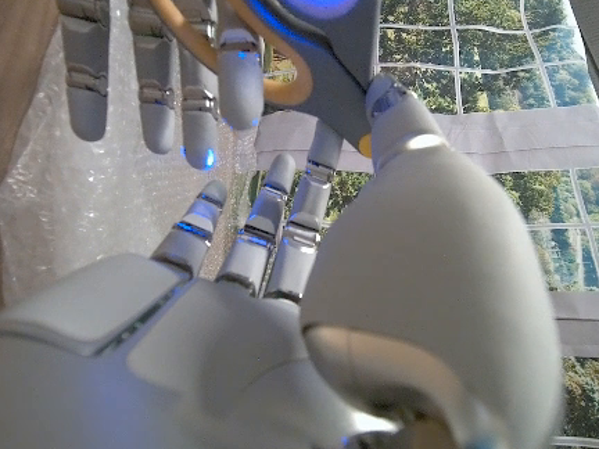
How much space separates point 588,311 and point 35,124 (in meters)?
0.746

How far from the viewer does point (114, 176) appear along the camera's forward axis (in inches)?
10.89

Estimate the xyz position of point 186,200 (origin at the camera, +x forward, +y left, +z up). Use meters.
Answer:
(0.444, 0.152, 0.031)

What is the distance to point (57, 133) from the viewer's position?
0.241 metres

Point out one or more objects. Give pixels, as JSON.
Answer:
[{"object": "grey scissors", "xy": [330, 42]}]

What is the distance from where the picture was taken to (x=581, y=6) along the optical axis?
133.9cm

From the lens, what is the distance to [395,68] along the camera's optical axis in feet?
2.429

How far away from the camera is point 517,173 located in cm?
59.0

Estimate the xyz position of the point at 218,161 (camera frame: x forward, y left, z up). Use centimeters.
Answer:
(59.2, 14.7, 10.8)

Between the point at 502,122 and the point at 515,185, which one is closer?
the point at 515,185

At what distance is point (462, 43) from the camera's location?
29.18 inches

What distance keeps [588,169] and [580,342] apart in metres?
0.316

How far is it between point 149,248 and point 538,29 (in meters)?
0.976

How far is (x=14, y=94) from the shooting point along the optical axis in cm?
23.1

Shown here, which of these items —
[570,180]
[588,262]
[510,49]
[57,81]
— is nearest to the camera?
[57,81]

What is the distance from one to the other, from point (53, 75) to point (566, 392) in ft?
2.429

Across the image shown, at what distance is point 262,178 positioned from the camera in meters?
0.691

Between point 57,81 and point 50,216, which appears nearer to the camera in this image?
point 50,216
